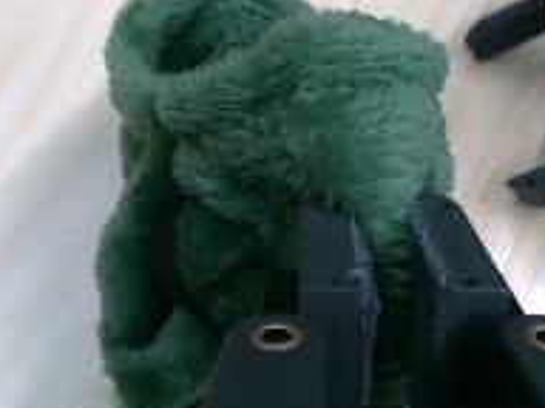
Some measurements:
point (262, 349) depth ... 0.069 m
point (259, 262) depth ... 0.128 m
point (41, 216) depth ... 0.253 m
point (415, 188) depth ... 0.100 m
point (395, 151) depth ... 0.098 m
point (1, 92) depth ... 0.280 m
